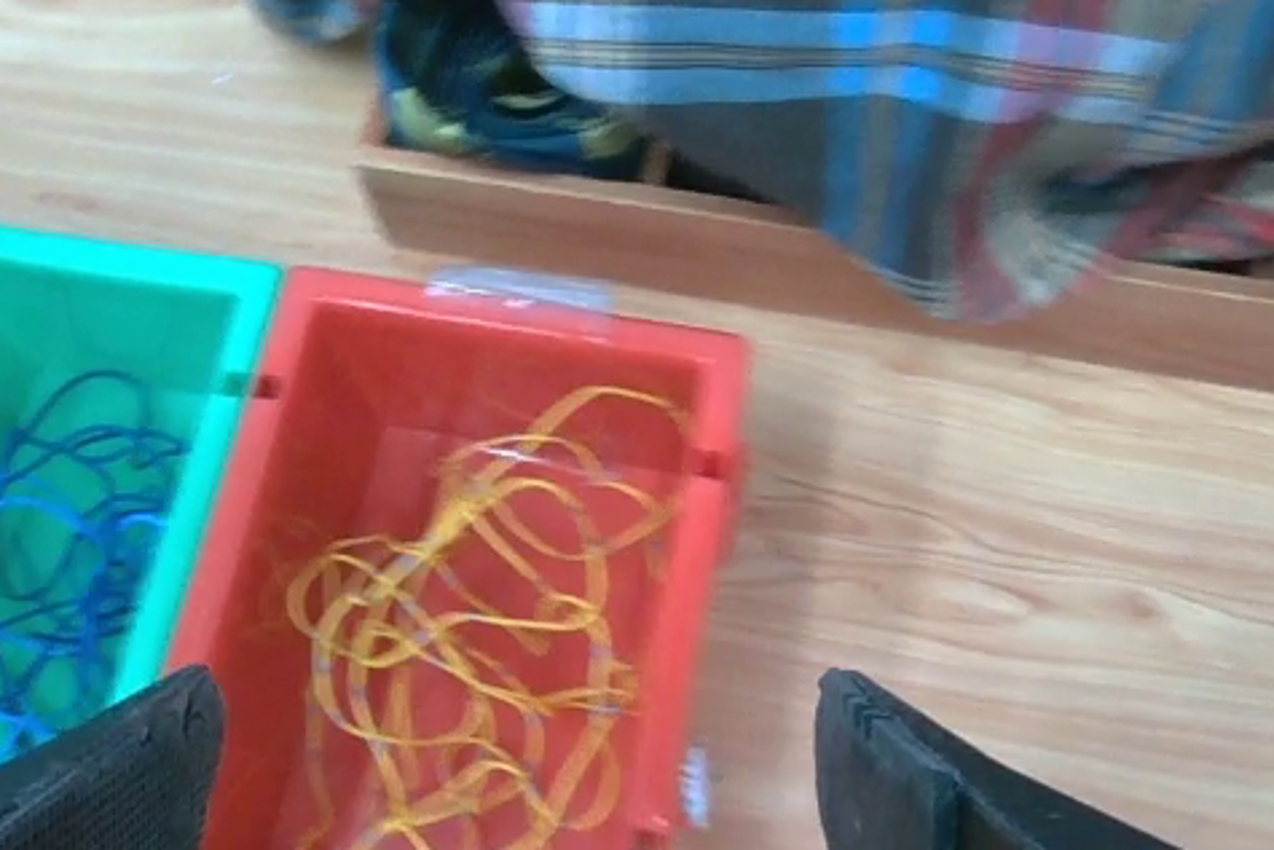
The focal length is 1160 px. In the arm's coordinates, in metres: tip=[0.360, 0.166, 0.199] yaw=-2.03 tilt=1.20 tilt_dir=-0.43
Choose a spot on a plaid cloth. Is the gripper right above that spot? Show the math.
Plaid cloth: at (1039, 97)
Going straight down, the gripper lands at: (604, 834)
Offset right in the image ≈ 0.101 m
Offset up in the image ≈ 0.139 m
Image right, in the arm's axes = (cos(yaw), sin(yaw)) = (cos(-2.03), sin(-2.03)) = (-0.443, -0.896)
Image up, in the arm's axes = (-sin(yaw), cos(yaw)) = (0.896, -0.443)
Move = offset right × image right + offset up × image up = 0.101 × (-0.443, -0.896) + 0.139 × (0.896, -0.443) = (0.080, -0.152) m
Goal = tip + move = (0.360, 0.166) + (0.080, -0.152) = (0.440, 0.014) m
Length of the move = √(0.080² + (-0.152)²) = 0.172 m
Lined up (within 0.02 m)? 0.172 ≥ 0.02, so no
